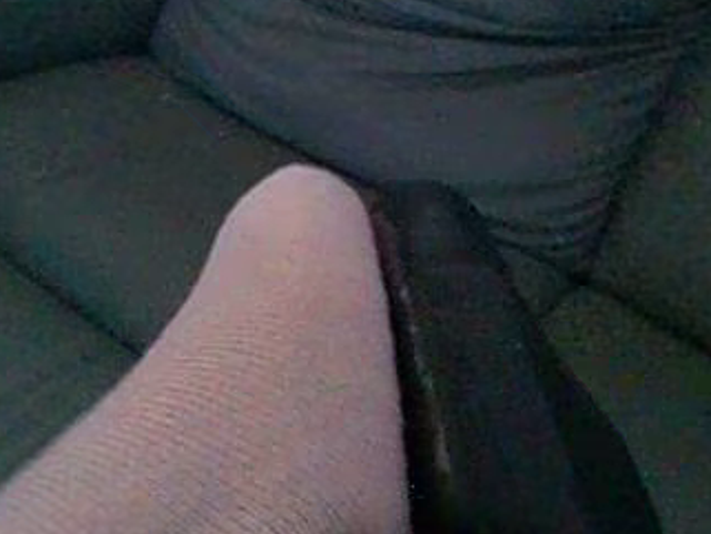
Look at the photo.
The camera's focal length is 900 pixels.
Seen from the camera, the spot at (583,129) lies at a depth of 743 mm.
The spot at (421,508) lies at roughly 64 mm from the camera.
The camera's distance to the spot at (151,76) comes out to 863 mm.
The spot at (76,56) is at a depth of 853 mm.
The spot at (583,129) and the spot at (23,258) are 462 mm apart.
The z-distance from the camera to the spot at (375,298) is 78 mm.
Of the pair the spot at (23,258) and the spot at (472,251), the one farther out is the spot at (23,258).
